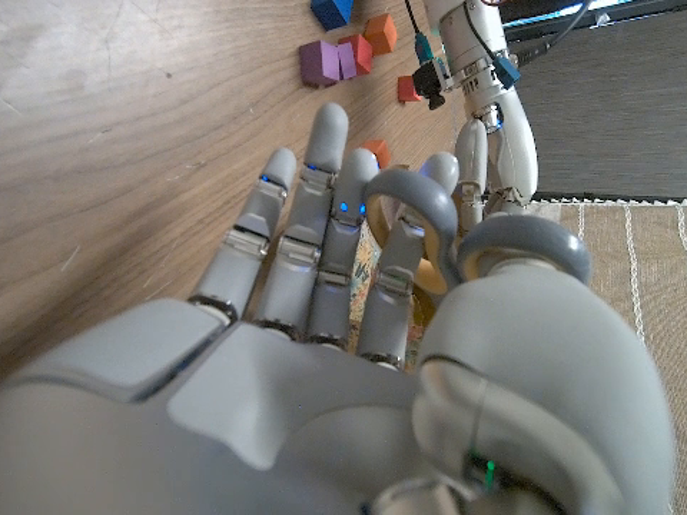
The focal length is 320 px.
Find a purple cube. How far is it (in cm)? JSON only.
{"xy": [318, 52], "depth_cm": 28.0}
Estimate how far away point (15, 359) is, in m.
0.152
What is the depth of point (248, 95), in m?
0.248
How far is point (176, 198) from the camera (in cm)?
20.9
